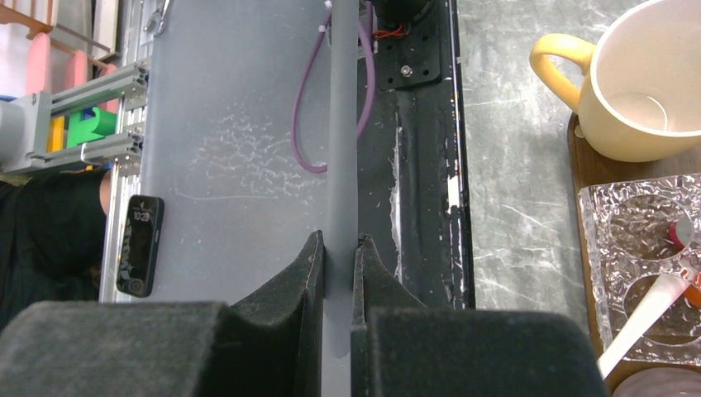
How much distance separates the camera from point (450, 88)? roughly 37.3cm
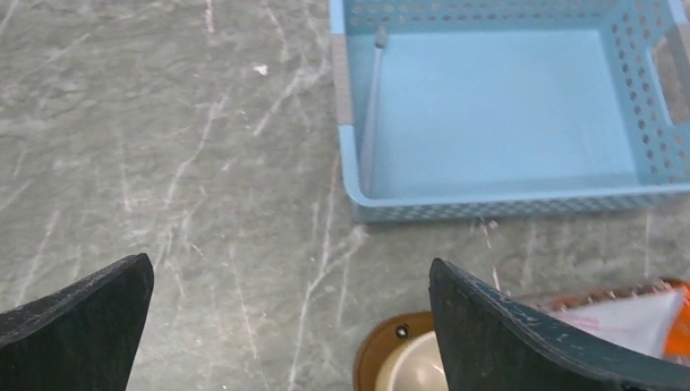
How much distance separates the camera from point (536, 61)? roughly 50.2cm
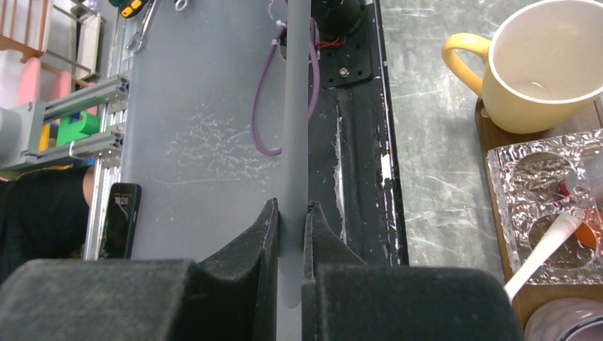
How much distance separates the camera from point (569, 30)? roughly 23.1cm
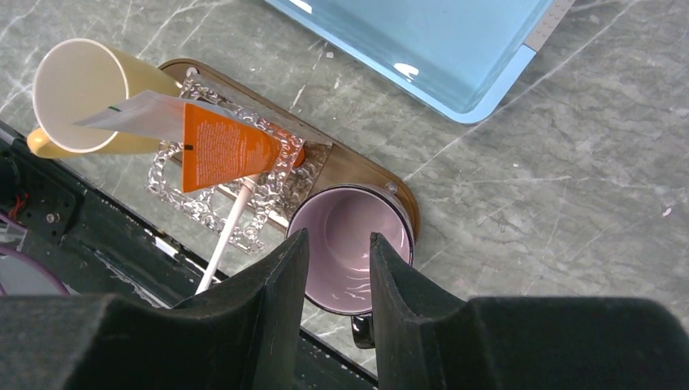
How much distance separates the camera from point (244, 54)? roughly 35.8cm
